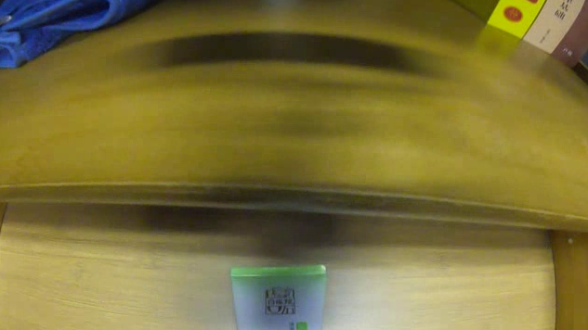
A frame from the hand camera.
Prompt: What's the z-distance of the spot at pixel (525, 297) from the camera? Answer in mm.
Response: 161

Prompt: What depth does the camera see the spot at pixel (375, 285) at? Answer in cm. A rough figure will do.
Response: 16

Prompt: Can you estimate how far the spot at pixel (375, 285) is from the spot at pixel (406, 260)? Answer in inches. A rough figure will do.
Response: 1

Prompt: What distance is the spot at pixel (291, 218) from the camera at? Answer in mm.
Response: 171

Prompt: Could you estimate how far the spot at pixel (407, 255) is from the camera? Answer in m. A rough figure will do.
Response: 0.17

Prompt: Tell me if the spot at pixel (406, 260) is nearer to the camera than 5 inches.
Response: No

